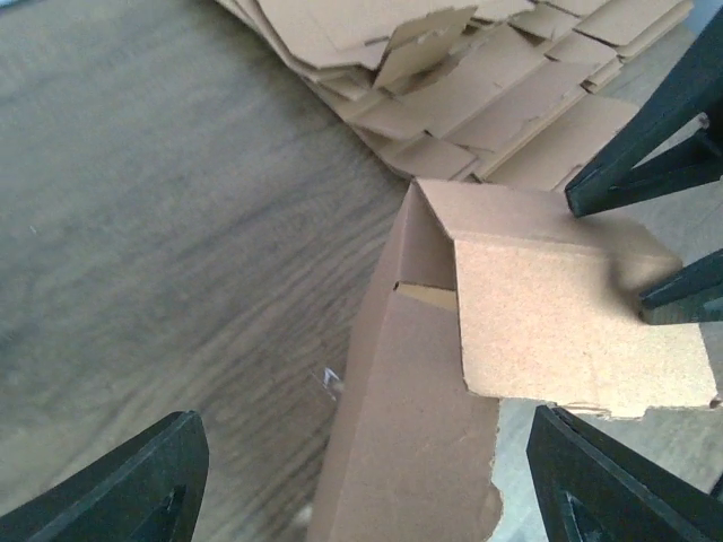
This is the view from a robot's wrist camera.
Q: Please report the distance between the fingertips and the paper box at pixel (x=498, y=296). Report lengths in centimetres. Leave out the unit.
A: 6.1
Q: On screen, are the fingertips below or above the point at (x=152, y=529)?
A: above
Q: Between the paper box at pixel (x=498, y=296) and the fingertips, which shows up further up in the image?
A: the paper box at pixel (x=498, y=296)
